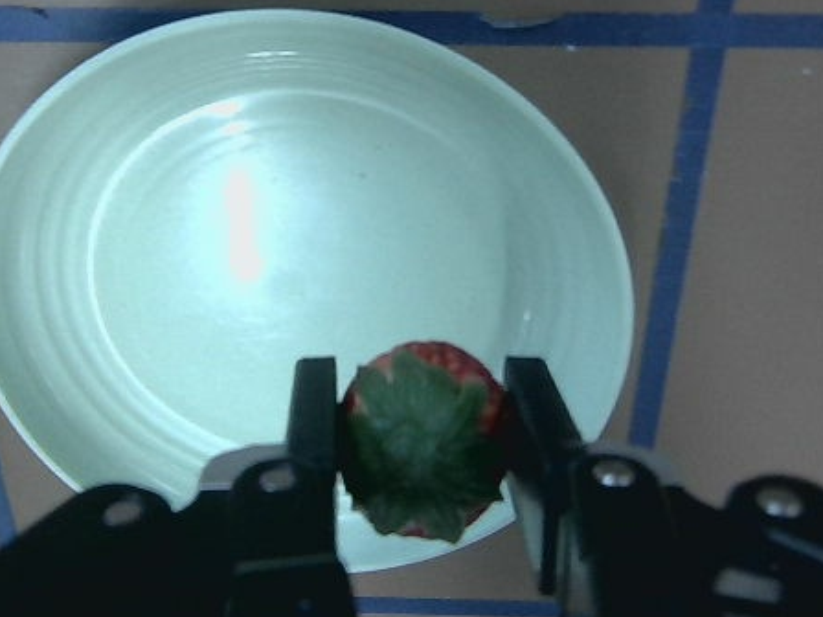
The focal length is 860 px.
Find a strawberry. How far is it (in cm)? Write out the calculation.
Pixel: (423, 406)
Opposite edges: (419, 534), (425, 341)
Span in the image = √((425 − 419)² + (534 − 341)²) = 193 px
Real span ≈ 3.2 cm
Depth = focal length × real span ÷ span in the image = 860 × 3.2 ÷ 193 = 14.3 cm
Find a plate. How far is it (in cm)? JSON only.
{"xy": [247, 191], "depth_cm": 25.5}
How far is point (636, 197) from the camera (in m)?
0.260
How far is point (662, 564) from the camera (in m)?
0.085
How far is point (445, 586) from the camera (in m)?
0.339
